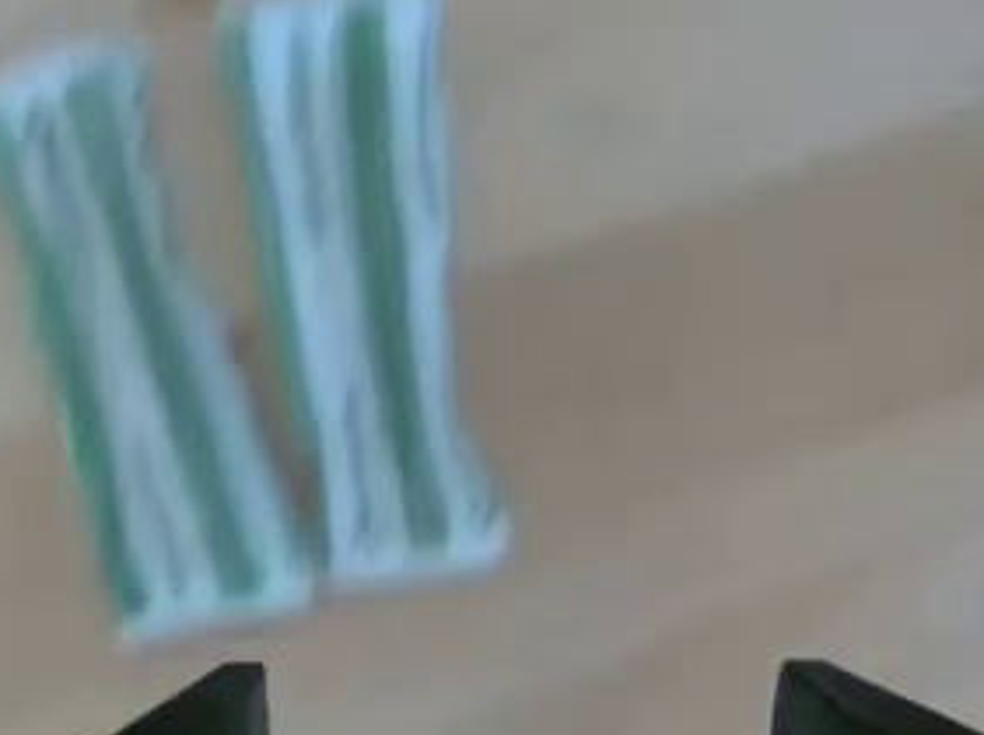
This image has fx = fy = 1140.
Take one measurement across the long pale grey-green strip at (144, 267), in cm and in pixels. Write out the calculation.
Physical size ≈ 8.1 cm
Endpoints: (95, 82), (232, 596)
Size in pixels = √((232 − 95)² + (596 − 82)²) = 532 px
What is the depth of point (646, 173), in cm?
16.6
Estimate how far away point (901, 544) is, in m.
0.198
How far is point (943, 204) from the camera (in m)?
0.173
